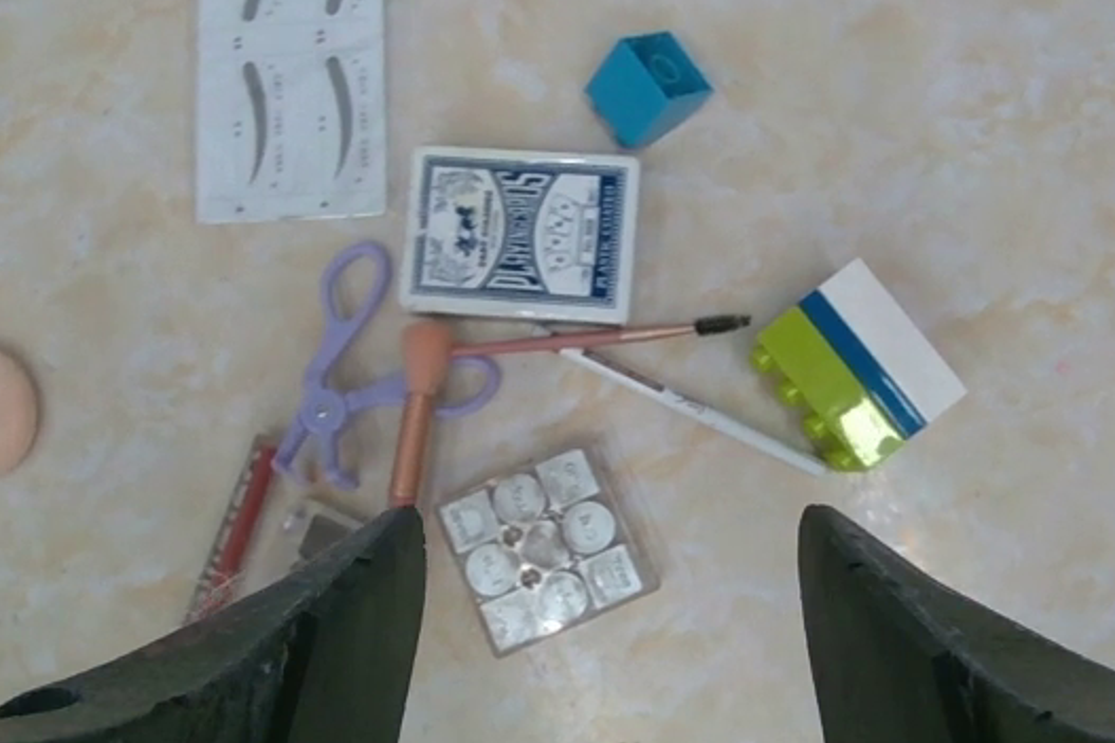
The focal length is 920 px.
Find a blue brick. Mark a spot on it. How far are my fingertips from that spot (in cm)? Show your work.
Where the fingertips would meet: pixel (611, 522), depth ≈ 14.9 cm
Blue brick: pixel (650, 87), depth ≈ 34.5 cm
Forward = object depth - fingertip depth = 34.5 - 14.9 = 19.6 cm
Right of the fingertips ≈ 1.0 cm
Down from the fingertips ≈ -13.6 cm
Straight-line distance = √(forward² + right² + down²) = √(19.6² + 1.0² + (-13.6)²) = 23.9 cm
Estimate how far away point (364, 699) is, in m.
0.113
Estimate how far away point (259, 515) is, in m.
0.371
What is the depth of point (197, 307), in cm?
37.9
